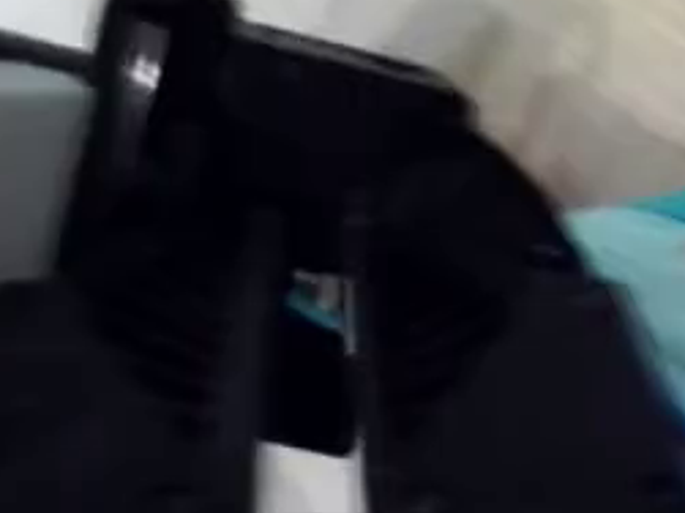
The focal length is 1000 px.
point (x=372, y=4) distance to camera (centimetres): 38.4
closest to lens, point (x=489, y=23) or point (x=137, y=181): point (x=137, y=181)
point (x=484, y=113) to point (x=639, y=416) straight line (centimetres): 23.0
